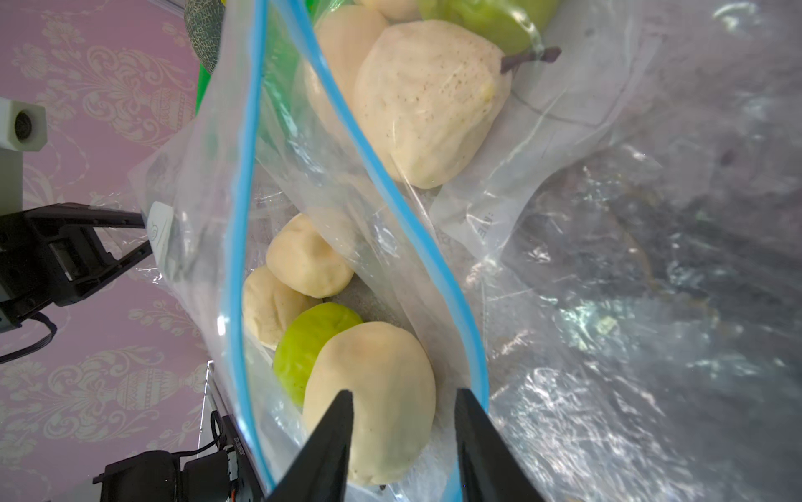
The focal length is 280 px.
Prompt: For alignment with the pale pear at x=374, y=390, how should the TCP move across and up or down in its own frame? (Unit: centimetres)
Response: Shift 1 centimetre left and 3 centimetres down.

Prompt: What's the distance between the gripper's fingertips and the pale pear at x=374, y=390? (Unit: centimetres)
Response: The gap is 4 centimetres.

